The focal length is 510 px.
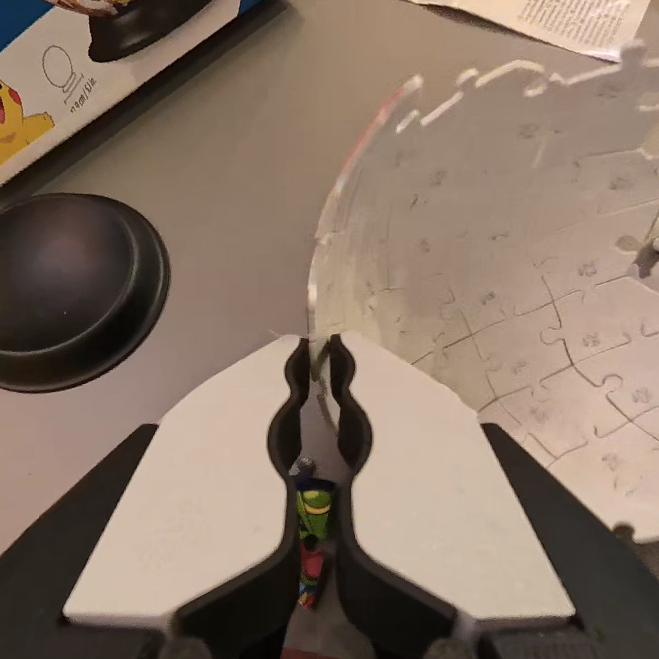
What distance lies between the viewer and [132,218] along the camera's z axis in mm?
216

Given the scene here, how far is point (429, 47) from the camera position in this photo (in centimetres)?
26.5

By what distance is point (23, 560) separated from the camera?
6.6 centimetres

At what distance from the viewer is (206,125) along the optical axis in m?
0.247

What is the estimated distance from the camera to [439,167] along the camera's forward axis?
0.146 m

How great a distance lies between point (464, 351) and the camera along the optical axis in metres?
0.171
